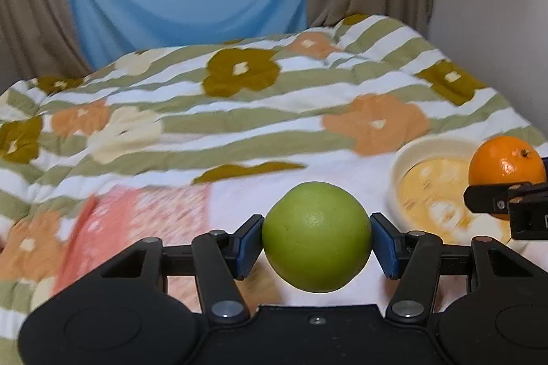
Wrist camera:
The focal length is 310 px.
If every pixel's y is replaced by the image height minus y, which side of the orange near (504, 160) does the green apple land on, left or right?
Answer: left
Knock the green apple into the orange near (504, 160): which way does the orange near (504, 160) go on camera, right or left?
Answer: right
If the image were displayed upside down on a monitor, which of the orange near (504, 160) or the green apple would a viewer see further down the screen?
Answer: the orange
